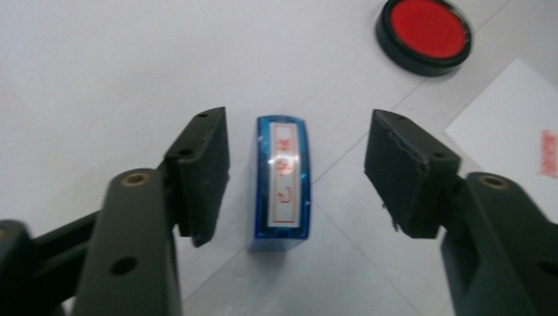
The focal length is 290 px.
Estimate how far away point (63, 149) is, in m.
0.15
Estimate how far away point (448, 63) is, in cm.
19.2
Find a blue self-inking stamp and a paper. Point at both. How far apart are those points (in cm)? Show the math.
Blue self-inking stamp: pixel (282, 219), depth ≈ 9.6 cm
Paper: pixel (504, 128), depth ≈ 19.3 cm
Offset in the image plane ≈ 15.8 cm
Depth offset = 19.3 - 9.6 = 9.7 cm
Distance = √(offset in the image plane² + depth offset²) = √(15.8² + 9.7²) = 18.5 cm
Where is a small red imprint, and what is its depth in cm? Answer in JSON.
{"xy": [549, 137], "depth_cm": 19.6}
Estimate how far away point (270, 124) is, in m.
0.11
